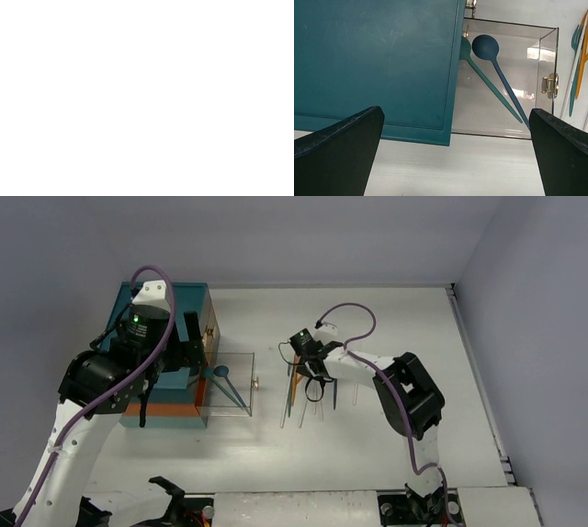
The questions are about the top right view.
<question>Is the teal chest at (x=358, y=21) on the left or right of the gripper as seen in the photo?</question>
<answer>Left, I think.</answer>
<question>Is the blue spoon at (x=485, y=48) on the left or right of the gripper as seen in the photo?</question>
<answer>Right, I think.</answer>
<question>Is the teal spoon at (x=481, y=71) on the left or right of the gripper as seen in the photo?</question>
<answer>Right, I think.</answer>
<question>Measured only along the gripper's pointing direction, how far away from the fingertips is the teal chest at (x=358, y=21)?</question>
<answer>12.7cm from the fingertips.</answer>
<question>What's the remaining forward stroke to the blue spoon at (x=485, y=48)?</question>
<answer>About 20.7cm, forward only.</answer>
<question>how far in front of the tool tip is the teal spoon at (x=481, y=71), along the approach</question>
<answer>19.1cm.</answer>
